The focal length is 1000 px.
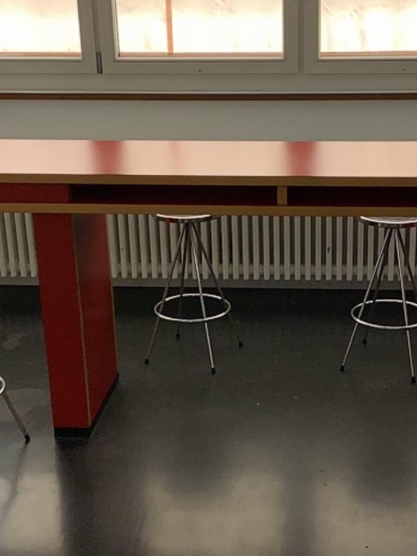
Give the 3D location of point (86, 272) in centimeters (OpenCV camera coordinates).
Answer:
(-38, -2, 319)

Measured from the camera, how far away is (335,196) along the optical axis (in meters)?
2.90

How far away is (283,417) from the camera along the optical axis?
340cm

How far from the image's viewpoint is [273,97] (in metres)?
4.38

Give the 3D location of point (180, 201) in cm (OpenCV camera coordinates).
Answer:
(-8, -23, 298)

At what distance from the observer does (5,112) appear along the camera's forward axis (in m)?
4.50

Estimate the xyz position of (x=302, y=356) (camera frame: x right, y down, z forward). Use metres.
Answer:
(0.36, 0.31, 3.87)

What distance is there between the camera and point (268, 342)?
4008 millimetres

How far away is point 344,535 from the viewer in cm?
272

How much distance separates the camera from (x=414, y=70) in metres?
4.29

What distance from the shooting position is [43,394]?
3.56 meters

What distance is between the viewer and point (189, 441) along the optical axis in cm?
326
